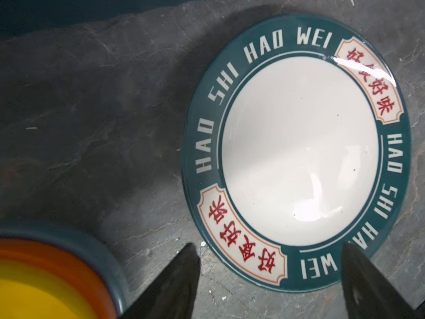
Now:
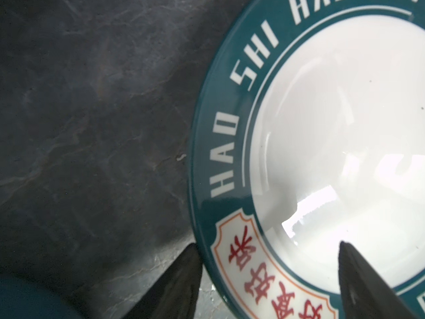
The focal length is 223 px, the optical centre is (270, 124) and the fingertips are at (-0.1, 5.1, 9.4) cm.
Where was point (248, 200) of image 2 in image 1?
[221, 178]
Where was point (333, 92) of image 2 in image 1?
[277, 106]
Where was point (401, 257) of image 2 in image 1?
[332, 219]
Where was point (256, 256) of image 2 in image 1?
[227, 216]
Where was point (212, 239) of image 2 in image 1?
[198, 201]
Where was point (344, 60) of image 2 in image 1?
[283, 85]
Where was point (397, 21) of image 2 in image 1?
[315, 59]
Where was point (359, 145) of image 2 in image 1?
[297, 140]
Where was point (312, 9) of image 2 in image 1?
[259, 54]
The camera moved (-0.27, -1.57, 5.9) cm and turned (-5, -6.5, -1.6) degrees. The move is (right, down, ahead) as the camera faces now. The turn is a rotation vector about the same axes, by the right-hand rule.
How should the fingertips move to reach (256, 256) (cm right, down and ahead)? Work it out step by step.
Match in image 1: (227, 216)
Lens distortion: small
Without the rotation = (227, 216) rotated by (5, 6.5, 1.6) degrees = (252, 192)
Shift in y = 192 − 256 = -64 px
Pixels from centre = 192 − 124 = 68 px
Depth = (focal length × move down − pixels from centre × move ahead) / shift = (223 × (-1.57) − 68 × 5.9) / (-64) = (-350.11 − 401.2) / (-64) = -751.31 / (-64) = 11.7 cm
Right of the camera ≈ -0.7 cm
Down from the camera ≈ 6.4 cm
Offset = (right, down, depth) − fingertips = (-0.7, 6.4, 11.7) − (-0.1, 5.1, 9.4) = (-0.6, 1.3, 2.3) cm
Between the fingers? no
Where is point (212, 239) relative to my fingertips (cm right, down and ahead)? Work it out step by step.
Match in image 1: (198, 201)
Lens distortion: small
Without the rotation = (198, 201) rotated by (5, 6.5, 1.6) degrees = (225, 176)
Shift in y = 176 − 239 = -63 px
Pixels from centre = 176 − 124 = 52 px
Depth = (focal length × move down − pixels from centre × move ahead) / shift = (223 × (-1.57) − 52 × 5.9) / (-63) = (-350.11 − 306.8) / (-63) = -656.91 / (-63) = 10.4 cm
Right of the camera ≈ -2.7 cm
Down from the camera ≈ 5.0 cm
Offset = (right, down, depth) − fingertips = (-2.7, 5.0, 10.4) − (-0.1, 5.1, 9.4) = (-2.6, -0.1, 1.0) cm
Between the fingers? maybe
